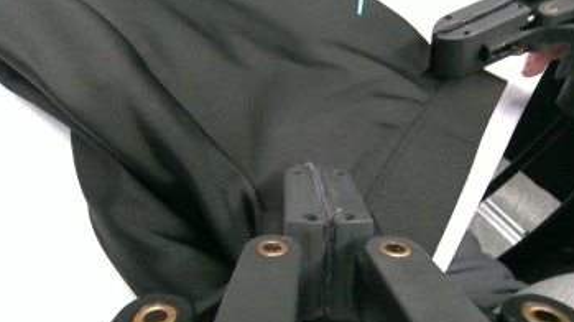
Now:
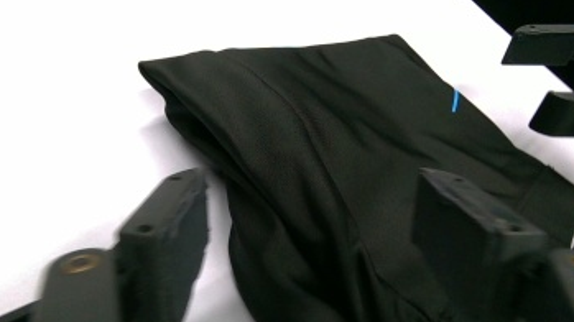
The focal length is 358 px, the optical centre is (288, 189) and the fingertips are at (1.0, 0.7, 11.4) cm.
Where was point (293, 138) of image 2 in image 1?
[116, 61]
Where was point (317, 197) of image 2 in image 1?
[156, 130]
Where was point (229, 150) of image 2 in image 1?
[38, 86]
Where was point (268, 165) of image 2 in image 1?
[89, 98]
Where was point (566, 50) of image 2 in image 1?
out of view
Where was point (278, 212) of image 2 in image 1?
[114, 154]
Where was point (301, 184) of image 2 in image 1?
[135, 117]
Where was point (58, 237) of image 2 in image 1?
out of view
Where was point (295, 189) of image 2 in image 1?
[128, 124]
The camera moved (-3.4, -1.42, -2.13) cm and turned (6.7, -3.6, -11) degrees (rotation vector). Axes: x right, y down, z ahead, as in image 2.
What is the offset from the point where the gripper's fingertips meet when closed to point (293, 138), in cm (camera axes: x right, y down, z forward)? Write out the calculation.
In image 1: (116, 61)
Lens distortion: small
With the camera's turn undone = (116, 61) rotated by (-6.7, 3.6, 11) degrees = (170, 83)
Disparity in x = 170 - 293 = -123 px
Pixels from centre = 170 - 288 = -118 px
Depth = (focal length * move right - pixels from centre * move ahead) / disparity = (358 * (-3.4) - (-118) * (-2.13)) / (-123) = (-1217.2 - 251.34) / (-123) = -1468.54 / (-123) = 11.9 cm
Right of the camera = (x - centre x) * depth / focal length = (293 - 288) * 11.9 / 358 = 0.2 cm
Down from the camera = (y - centre y) * depth / focal length = (138 - 189) * 11.9 / 358 = -1.7 cm
Offset = (right, down, depth) - fingertips = (0.2, -1.7, 11.9) - (1.0, 0.7, 11.4) = (-0.8, -2.4, 0.5) cm
If I closed now, would that point be between the fingertips? no
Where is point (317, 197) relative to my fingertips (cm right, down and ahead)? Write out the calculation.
In image 1: (156, 130)
Lens distortion: small
With the camera's turn undone = (156, 130) rotated by (-6.7, 3.6, 11) degrees = (192, 152)
Disparity in x = 192 - 317 = -125 px
Pixels from centre = 192 - 288 = -96 px
Depth = (focal length * move right - pixels from centre * move ahead) / disparity = (358 * (-3.4) - (-96) * (-2.13)) / (-125) = (-1217.2 - 204.48) / (-125) = -1421.68 / (-125) = 11.4 cm
Right of the camera = (x - centre x) * depth / focal length = (317 - 288) * 11.4 / 358 = 0.9 cm
Down from the camera = (y - centre y) * depth / focal length = (197 - 189) * 11.4 / 358 = 0.3 cm
Offset = (right, down, depth) - fingertips = (0.9, 0.3, 11.4) - (1.0, 0.7, 11.4) = (-0.1, -0.4, 0.0) cm
If I closed now, would that point be between the fingertips? yes
